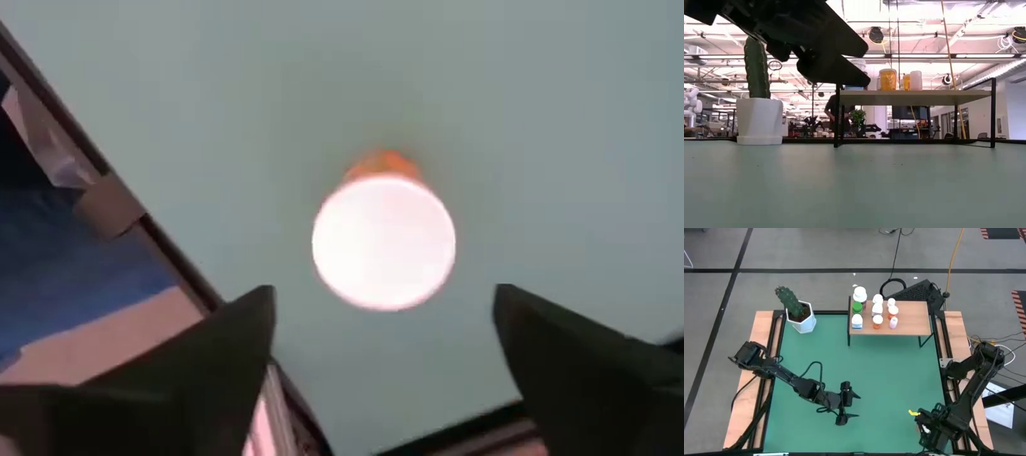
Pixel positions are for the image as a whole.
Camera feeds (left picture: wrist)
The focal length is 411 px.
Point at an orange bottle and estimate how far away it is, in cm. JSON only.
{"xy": [383, 238], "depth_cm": 12.0}
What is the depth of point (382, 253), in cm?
12.2
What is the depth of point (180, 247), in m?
0.198
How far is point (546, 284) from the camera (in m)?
0.187
